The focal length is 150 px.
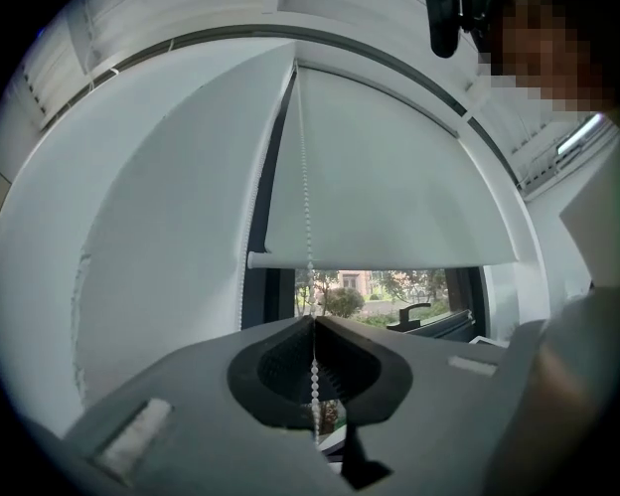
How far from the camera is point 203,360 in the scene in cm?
4.8

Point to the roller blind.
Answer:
[388,182]

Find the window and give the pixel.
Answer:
[388,286]

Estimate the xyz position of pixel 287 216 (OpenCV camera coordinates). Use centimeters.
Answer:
(-3.4, -4.9, 22.5)

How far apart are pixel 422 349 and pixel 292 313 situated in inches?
9.50

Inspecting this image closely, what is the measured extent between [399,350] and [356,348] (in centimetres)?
2.0

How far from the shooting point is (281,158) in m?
0.263

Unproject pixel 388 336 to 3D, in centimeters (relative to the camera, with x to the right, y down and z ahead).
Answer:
(4.1, 4.6, 6.7)

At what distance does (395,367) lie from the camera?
42 millimetres

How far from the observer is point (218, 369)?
44mm

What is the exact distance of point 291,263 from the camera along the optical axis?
7.92 inches

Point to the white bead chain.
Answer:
(305,161)

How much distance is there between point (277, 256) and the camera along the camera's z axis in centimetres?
20.4

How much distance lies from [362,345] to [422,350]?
2.7 cm

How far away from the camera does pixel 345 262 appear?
20.9 cm

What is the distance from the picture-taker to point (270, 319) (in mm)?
255

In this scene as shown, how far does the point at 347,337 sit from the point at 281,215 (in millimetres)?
192
